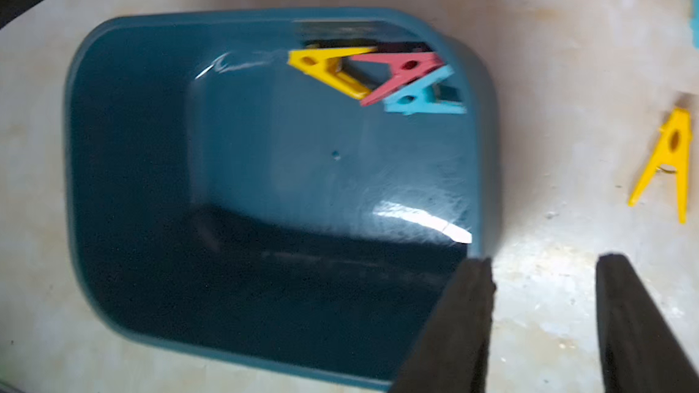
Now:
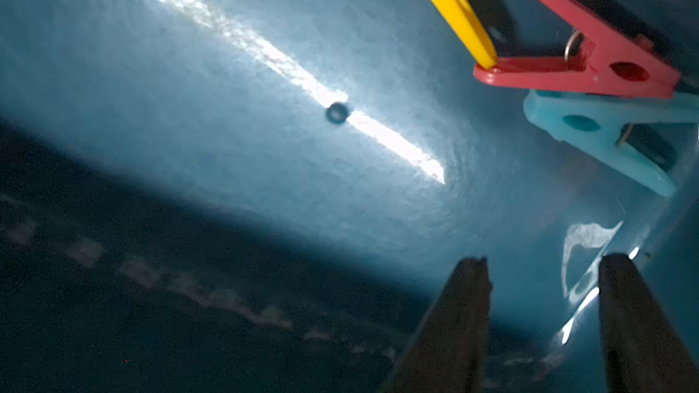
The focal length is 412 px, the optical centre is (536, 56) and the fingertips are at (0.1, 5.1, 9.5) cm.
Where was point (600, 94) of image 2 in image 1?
[402, 81]
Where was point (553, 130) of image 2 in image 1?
[404, 110]
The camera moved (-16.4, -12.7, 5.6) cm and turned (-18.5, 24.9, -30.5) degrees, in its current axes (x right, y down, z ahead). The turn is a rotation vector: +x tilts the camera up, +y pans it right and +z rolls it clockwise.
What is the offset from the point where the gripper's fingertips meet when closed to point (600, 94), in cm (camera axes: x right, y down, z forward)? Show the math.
Same point in image 1: (402, 81)
Lens distortion: small
Without the rotation = (402, 81) rotated by (18.5, -24.9, 30.5) degrees = (192, -225)
Shift in x = 192 - 600 = -408 px
Pixels from centre = 192 - 536 = -344 px
Depth = (focal length * move right - pixels from centre * move ahead) / shift = (412 * (-16.4) - (-344) * 5.6) / (-408) = (-6756.8 - (-1926.4)) / (-408) = -4830.4 / (-408) = 11.8 cm
Right of the camera = (x - centre x) * depth / focal length = (600 - 536) * 11.8 / 412 = 1.8 cm
Down from the camera = (y - centre y) * depth / focal length = (94 - 56) * 11.8 / 412 = 1.1 cm
From the fingertips = (right, down, depth) - fingertips = (1.8, 1.1, 11.8) - (0.1, 5.1, 9.5) = (1.7, -4.0, 2.3) cm
Between the fingers? no
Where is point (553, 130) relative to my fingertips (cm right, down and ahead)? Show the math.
Same point in image 1: (404, 110)
Lens distortion: small
Without the rotation = (404, 110) rotated by (18.5, -24.9, 30.5) degrees = (180, -186)
Shift in x = 180 - 553 = -373 px
Pixels from centre = 180 - 536 = -356 px
Depth = (focal length * move right - pixels from centre * move ahead) / shift = (412 * (-16.4) - (-356) * 5.6) / (-373) = (-6756.8 - (-1993.6)) / (-373) = -4763.2 / (-373) = 12.8 cm
Right of the camera = (x - centre x) * depth / focal length = (553 - 536) * 12.8 / 412 = 0.5 cm
Down from the camera = (y - centre y) * depth / focal length = (130 - 56) * 12.8 / 412 = 2.3 cm
From the fingertips = (right, down, depth) - fingertips = (0.5, 2.3, 12.8) - (0.1, 5.1, 9.5) = (0.4, -2.8, 3.3) cm
Between the fingers? no
